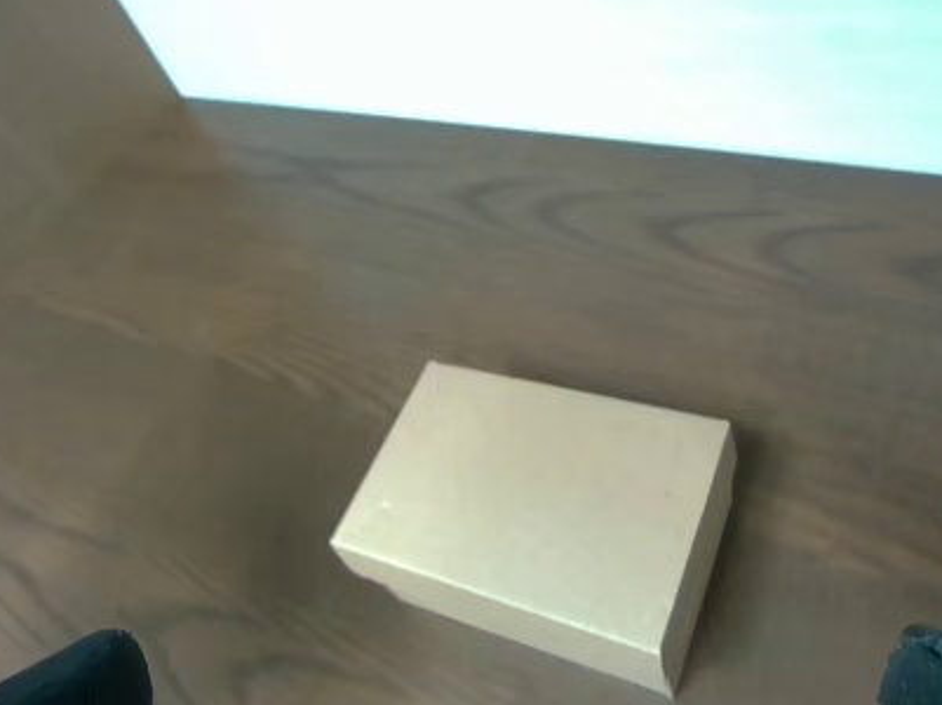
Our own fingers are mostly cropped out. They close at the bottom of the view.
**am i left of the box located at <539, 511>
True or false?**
True.

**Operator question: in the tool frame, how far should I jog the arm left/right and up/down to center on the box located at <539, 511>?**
1.5 centimeters to the right, 15.2 centimeters down.

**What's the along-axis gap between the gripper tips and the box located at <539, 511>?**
28.5 centimeters.

